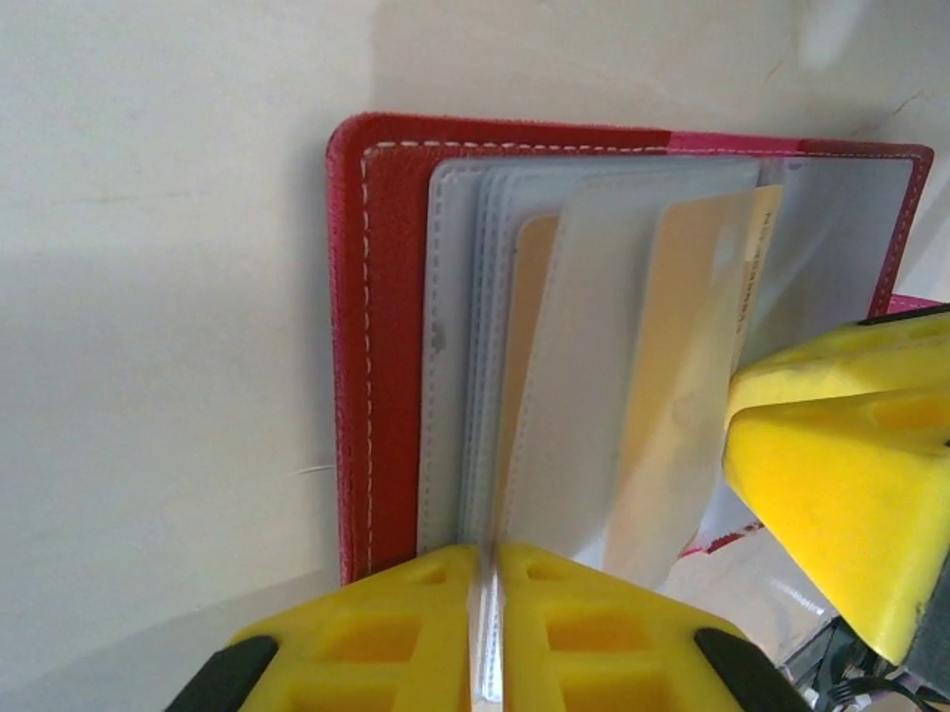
Aligning the TCP with the red wallet at (x=383, y=156) requires a shift to the left.
The image puts the red wallet at (x=383, y=156) at a depth of 6.7 centimetres.
